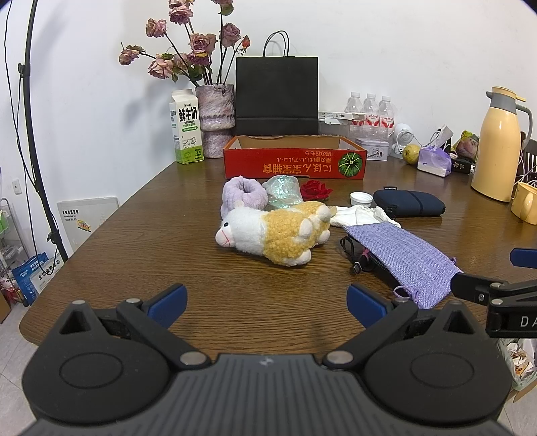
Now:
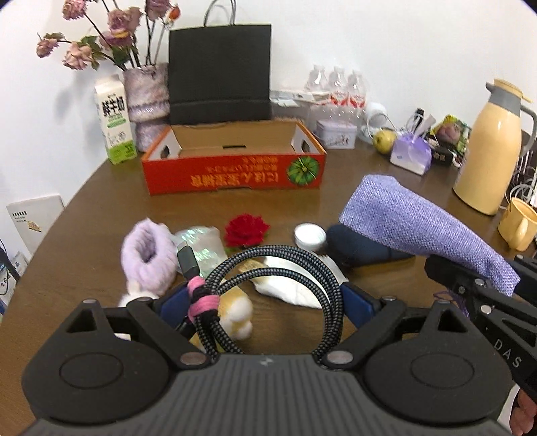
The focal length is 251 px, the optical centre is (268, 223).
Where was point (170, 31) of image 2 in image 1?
[237, 58]
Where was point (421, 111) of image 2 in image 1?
[442, 131]
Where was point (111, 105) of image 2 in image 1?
[186, 112]
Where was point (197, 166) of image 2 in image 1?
[268, 156]
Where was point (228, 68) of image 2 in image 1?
[285, 91]
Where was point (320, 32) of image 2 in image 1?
[354, 65]
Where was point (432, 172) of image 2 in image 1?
[454, 178]
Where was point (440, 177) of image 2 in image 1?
[462, 182]
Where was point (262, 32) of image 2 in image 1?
[311, 63]
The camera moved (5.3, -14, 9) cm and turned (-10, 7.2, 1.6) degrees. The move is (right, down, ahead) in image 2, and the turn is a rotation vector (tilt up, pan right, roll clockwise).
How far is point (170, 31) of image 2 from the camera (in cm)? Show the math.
Same point in image 1: (237, 58)
Lens distortion: too large to triangulate
Depth ≈ 43.7 cm
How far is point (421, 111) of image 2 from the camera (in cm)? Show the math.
Same point in image 1: (442, 131)
Lens distortion: too large to triangulate
Depth ≈ 72.4 cm
